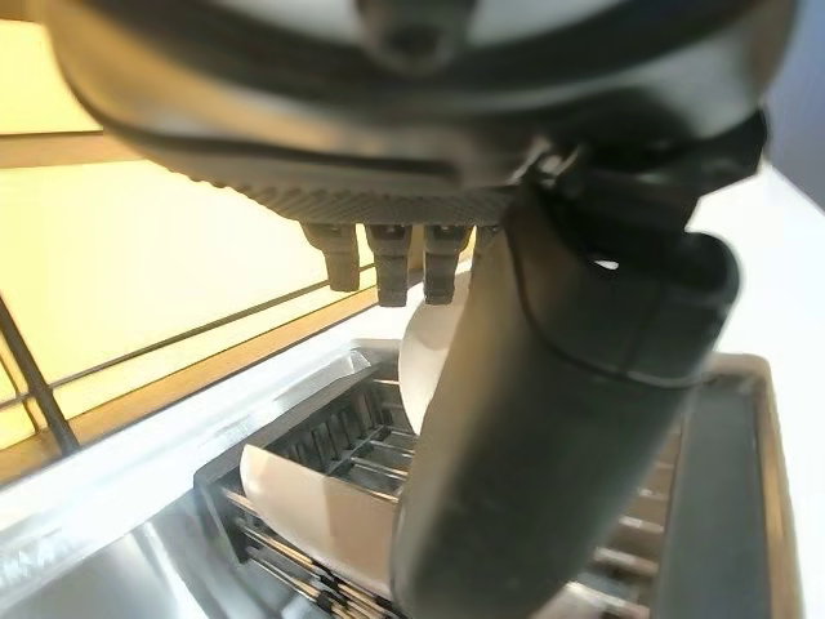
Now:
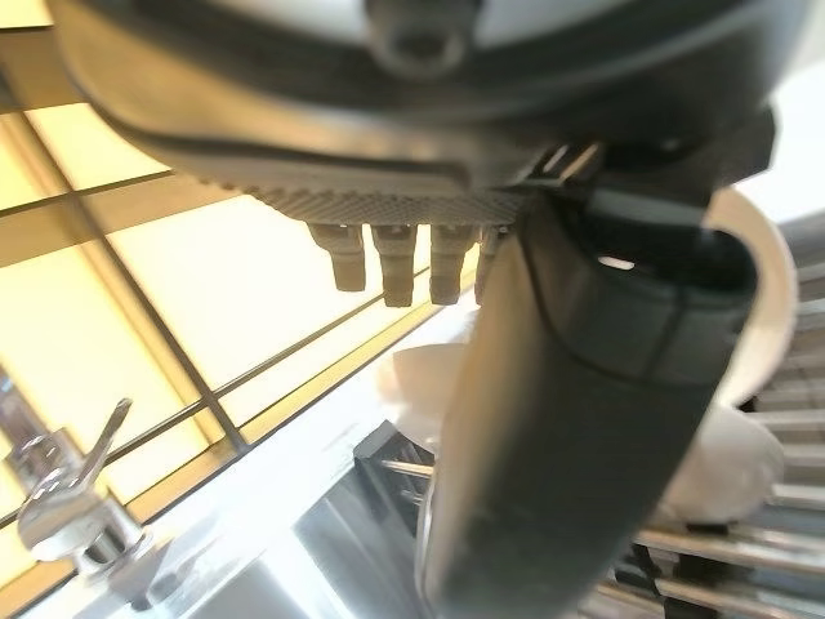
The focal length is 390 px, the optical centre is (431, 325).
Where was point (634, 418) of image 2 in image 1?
on the gripper
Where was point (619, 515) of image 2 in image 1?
on the gripper
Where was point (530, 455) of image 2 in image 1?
on the gripper
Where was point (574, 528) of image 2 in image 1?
on the gripper
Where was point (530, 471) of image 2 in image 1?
on the gripper
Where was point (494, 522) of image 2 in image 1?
on the gripper
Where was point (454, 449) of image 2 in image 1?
on the gripper
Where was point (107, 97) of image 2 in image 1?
on the gripper
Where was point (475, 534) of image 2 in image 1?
on the gripper
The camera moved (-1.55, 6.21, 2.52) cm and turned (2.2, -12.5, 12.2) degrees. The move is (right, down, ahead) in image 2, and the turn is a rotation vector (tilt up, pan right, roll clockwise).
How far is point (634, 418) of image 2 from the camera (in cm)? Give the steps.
In image 1: it moves with the camera, so can't triangulate
Depth ≈ 5.7 cm
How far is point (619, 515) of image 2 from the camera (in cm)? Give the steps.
In image 1: it moves with the camera, so can't triangulate
Depth ≈ 6.4 cm
